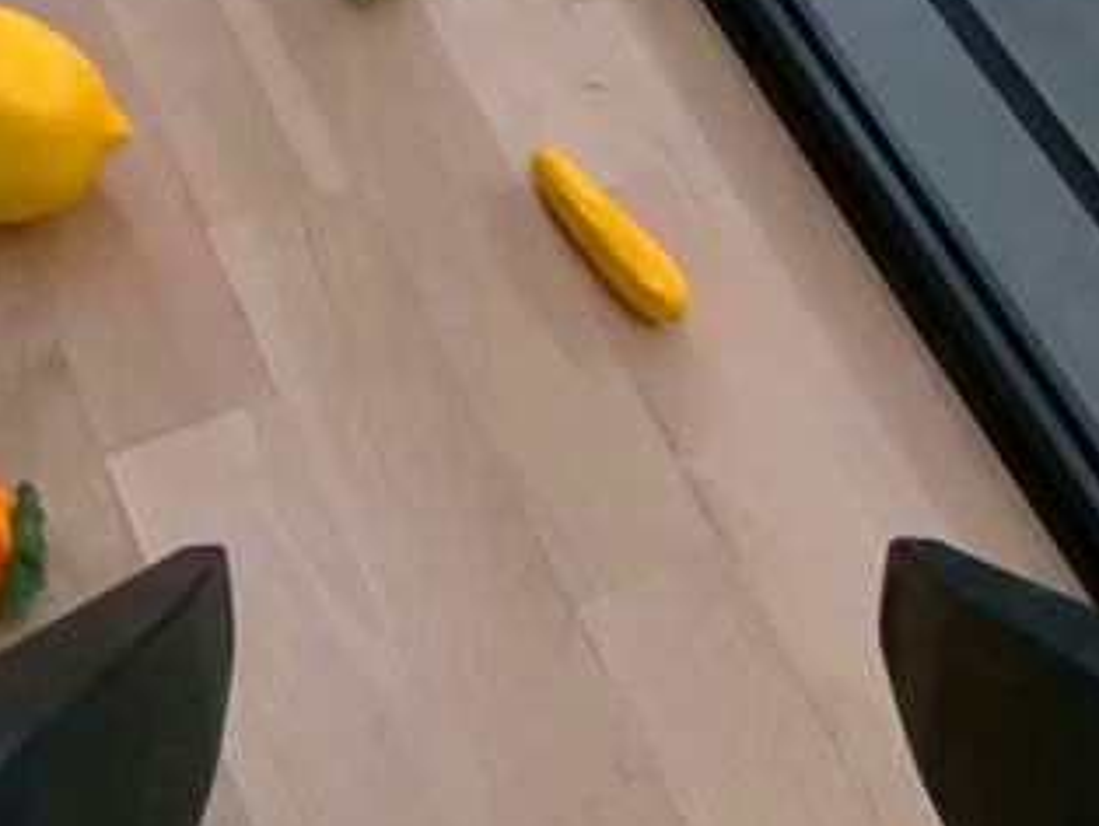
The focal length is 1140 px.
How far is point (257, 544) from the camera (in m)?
0.279
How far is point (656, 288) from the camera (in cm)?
32.1
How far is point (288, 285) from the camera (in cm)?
31.0
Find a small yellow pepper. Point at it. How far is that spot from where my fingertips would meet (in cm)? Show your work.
Where the fingertips would meet: pixel (549, 604), depth ≈ 10.9 cm
Small yellow pepper: pixel (614, 236), depth ≈ 32.5 cm
Forward = object depth - fingertip depth = 32.5 - 10.9 = 21.6 cm
Right of the fingertips ≈ 3.9 cm
Down from the fingertips ≈ -6.8 cm
Total distance = √(forward² + right² + down²) = √(21.6² + 3.9² + (-6.8)²) = 23.0 cm
